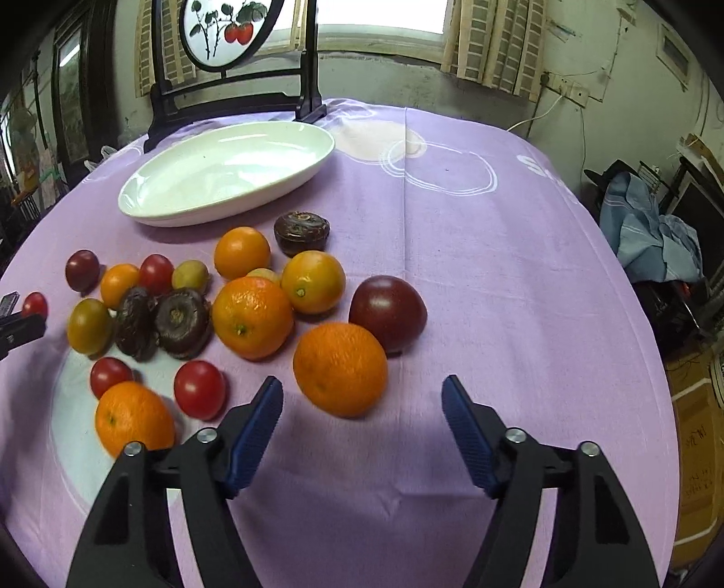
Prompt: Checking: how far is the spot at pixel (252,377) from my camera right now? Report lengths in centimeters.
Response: ~14.0 centimeters

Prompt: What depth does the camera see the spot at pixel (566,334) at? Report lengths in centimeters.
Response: ~16.6 centimeters

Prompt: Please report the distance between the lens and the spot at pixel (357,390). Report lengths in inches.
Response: ~4.4 inches

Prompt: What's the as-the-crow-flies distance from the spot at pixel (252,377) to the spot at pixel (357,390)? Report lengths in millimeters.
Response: ~65 millimeters

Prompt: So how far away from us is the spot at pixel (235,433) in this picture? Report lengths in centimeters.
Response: ~7.5 centimeters

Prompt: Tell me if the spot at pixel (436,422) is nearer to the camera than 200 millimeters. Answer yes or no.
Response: yes

